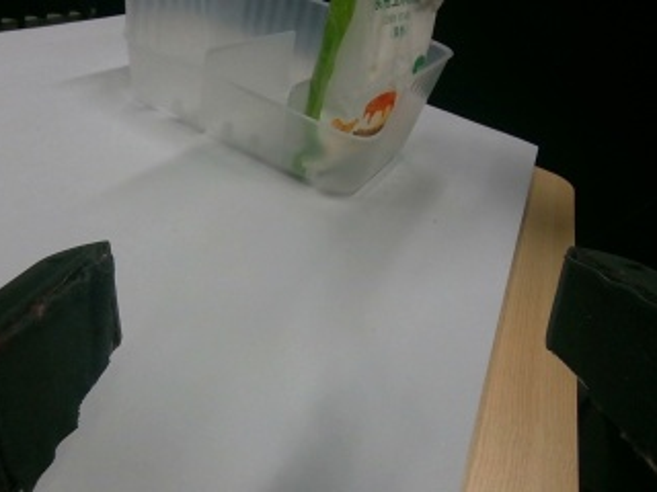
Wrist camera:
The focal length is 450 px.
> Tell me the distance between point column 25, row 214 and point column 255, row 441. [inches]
7.0 inches
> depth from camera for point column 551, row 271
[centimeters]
35.1 centimeters
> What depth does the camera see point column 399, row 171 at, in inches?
15.0 inches
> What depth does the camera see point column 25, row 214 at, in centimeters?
23.3 centimeters
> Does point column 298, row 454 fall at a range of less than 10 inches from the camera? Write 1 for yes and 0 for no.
1
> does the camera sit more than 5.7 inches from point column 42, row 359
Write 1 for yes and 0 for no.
0
